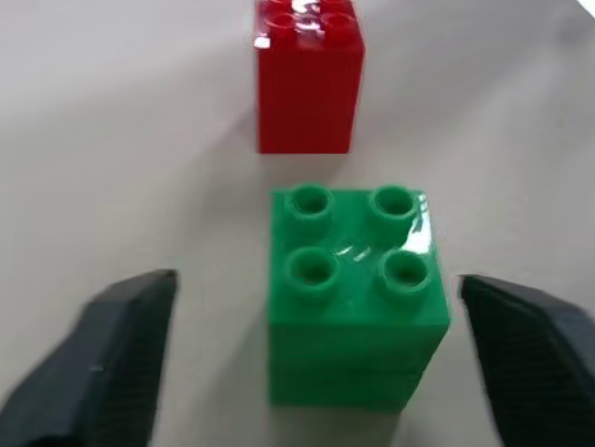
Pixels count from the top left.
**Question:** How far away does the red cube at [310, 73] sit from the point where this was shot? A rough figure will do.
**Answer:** Depth: 0.15 m.

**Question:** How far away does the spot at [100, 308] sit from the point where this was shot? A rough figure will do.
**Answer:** Depth: 0.08 m.

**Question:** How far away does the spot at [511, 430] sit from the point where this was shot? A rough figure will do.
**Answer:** Depth: 0.08 m.

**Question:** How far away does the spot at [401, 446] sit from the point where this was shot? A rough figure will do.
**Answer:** Depth: 0.10 m.

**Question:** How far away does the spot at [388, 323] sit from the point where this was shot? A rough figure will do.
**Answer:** Depth: 0.08 m.

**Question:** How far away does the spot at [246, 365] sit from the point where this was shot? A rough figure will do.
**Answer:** Depth: 0.11 m.

